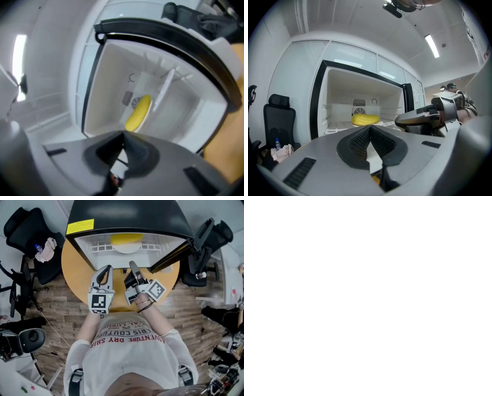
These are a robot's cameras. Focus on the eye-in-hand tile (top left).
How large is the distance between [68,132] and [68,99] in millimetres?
1017

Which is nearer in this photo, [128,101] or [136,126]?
[136,126]

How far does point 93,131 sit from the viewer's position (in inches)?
10.53

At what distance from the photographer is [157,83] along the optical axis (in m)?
0.291

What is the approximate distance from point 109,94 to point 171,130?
0.394m

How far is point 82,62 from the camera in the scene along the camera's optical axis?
3.424 ft

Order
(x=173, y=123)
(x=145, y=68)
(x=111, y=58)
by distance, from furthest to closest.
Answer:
1. (x=173, y=123)
2. (x=145, y=68)
3. (x=111, y=58)

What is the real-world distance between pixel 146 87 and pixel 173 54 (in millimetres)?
224

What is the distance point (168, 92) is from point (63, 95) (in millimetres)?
2479

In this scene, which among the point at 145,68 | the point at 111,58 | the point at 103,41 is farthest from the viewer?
the point at 145,68

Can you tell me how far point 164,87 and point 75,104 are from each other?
5.864ft

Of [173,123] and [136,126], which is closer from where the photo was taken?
[136,126]

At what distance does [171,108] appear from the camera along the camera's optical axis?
0.279 metres

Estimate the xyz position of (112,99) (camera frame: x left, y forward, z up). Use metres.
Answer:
(0.048, 0.326, -0.005)

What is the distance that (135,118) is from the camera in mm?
203

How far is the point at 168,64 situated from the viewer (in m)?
0.130

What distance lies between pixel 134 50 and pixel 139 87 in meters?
0.209

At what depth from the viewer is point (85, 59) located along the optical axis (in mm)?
1005

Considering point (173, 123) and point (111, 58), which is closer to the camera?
point (111, 58)

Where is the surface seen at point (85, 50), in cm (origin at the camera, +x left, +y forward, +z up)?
(70.4, 96.7, 91.9)

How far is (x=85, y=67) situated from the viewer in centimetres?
104.0

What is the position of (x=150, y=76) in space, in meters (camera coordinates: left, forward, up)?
(-0.144, 0.298, 0.106)

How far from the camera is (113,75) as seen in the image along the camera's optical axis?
0.792ft
